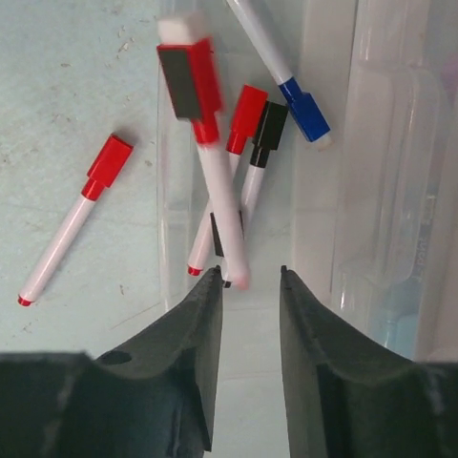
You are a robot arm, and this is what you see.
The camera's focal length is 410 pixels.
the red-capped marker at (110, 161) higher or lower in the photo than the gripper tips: Higher.
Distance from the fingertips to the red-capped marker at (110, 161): 4.1 in.
